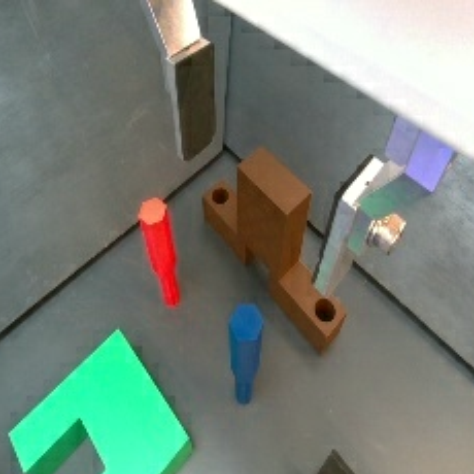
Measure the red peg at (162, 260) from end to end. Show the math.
True size ≈ 9.6 cm
Edges: (150, 198), (171, 305)
Size in pixels = √((171 - 150)² + (305 - 198)²) = 109 px
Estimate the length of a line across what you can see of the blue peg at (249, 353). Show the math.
True size ≈ 2.0 cm
Edges: (231, 353), (260, 353)
Size in pixels = 260 - 231 = 29 px
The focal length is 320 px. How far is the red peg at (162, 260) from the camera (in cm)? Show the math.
Distance from the camera = focal length × true size / size in pixels = 320 × 9.6 / 109 = 28.2 cm
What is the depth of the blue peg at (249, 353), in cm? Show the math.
Distance from the camera = focal length × true size / size in pixels = 320 × 2.0 / 29 = 22.1 cm
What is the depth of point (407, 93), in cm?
6.3
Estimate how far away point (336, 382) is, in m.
0.30
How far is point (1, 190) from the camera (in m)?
0.30
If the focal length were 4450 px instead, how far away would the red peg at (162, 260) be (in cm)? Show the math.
Distance from the camera = focal length × true size / size in pixels = 4450 × 9.6 / 109 = 391.9 cm
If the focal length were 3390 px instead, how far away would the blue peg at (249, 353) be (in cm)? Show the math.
Distance from the camera = focal length × true size / size in pixels = 3390 × 2.0 / 29 = 233.8 cm
